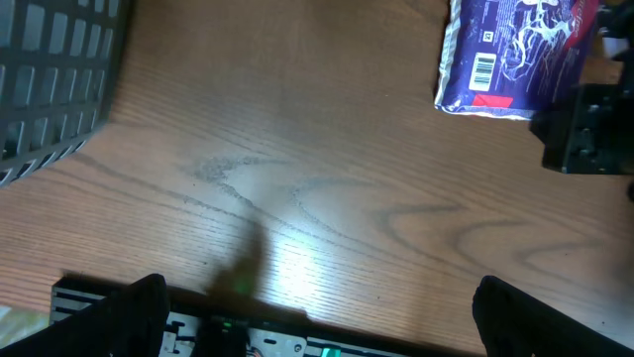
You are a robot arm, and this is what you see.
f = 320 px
tool-frame planar gripper move to the barcode (cm; count right and up as positive) ... [+15.3, +4.2]
gripper advance to level with the barcode (cm) ... 24.0
